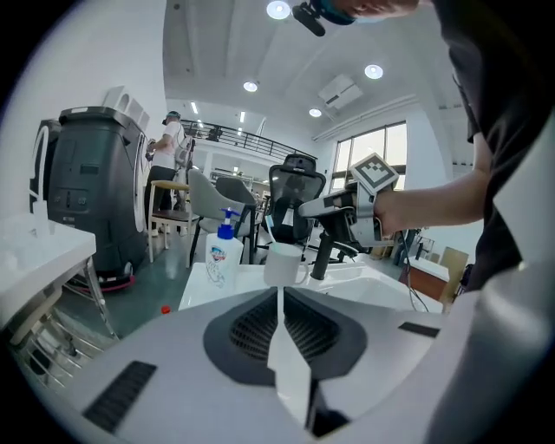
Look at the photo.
(1) I want to know how far the blue-topped soap bottle at [221, 256] is from the camera. Use millimeters. Roughly is fine. Answer in a sentence.
Solution: That's 217 millimetres.
(2) For this photo, is the spot at pixel [244, 222] or the spot at pixel [308, 166] closer to the camera? Tell me briefly.
Solution: the spot at pixel [244, 222]
(3) Estimate how far from the lens the spot at pixel [317, 270] is. Use millimeters. Roughly is fine. Tell me briefly.
Solution: About 374 millimetres from the camera.
(4) depth of the spot at pixel [212, 289]
Use millimeters. Roughly is fine. Answer in a sentence.
Solution: It's about 229 millimetres away.
(5) Roughly how far is the spot at pixel [212, 289] from the blue-topped soap bottle at [221, 256] in the actual scene (millimeters)? Roughly is fine. Tell me briefly.
Solution: roughly 82 millimetres
(6) Looking at this photo, what's the depth of the spot at pixel [290, 123] (millimeters)? Roughly is fine. Tell me briefly.
Solution: About 5620 millimetres from the camera.
(7) The spot at pixel [340, 291] is how far from the camera (millimeters)? Roughly is fine. Tell me briefly.
Solution: Roughly 365 millimetres.
(8) What depth would a depth sensor at the camera report for the spot at pixel [207, 137] (millimeters)? Roughly is fine. Tell me briefly.
Solution: Somewhere near 4955 millimetres.
